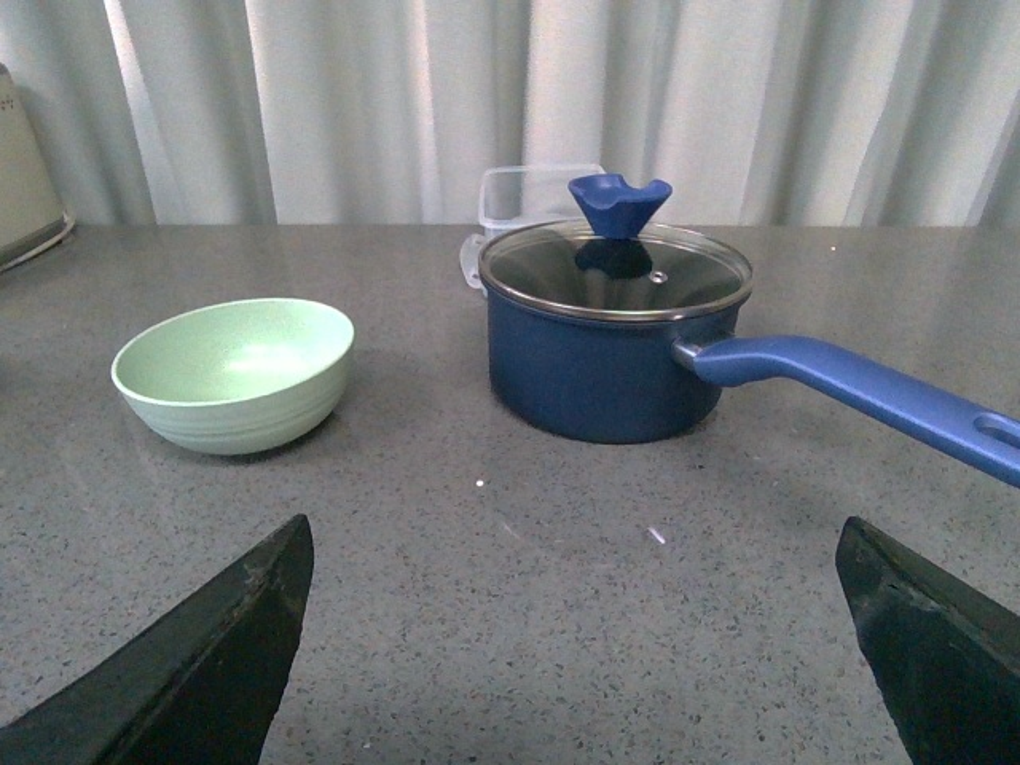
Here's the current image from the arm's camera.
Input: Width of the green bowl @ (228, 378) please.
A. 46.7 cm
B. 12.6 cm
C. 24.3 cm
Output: B.
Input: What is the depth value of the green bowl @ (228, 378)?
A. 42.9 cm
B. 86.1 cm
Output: A.
